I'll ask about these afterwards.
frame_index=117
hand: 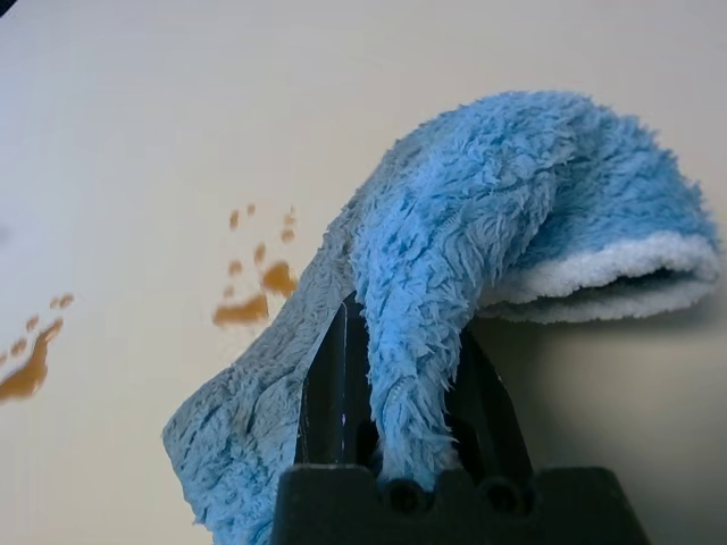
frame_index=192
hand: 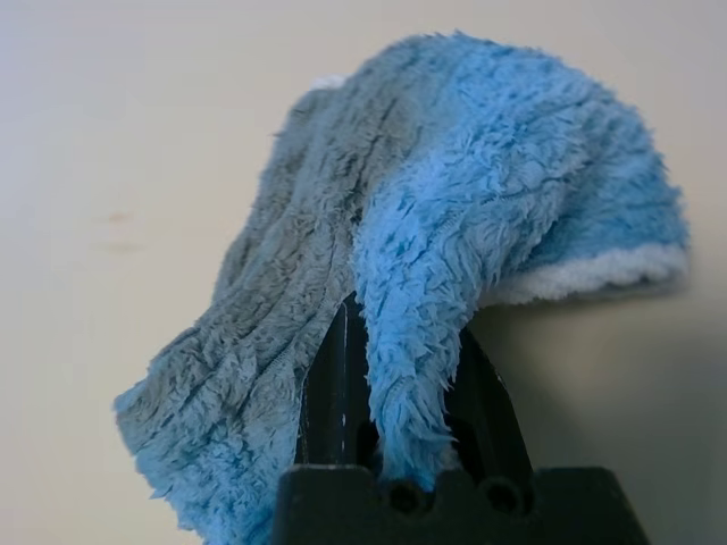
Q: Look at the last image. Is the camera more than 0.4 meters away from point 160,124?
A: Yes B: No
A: B
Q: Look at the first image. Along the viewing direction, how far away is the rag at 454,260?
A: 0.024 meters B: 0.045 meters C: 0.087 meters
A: C
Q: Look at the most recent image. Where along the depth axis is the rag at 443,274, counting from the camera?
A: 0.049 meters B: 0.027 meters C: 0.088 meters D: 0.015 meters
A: C
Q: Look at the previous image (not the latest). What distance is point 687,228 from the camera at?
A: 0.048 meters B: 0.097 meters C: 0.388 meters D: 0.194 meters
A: B
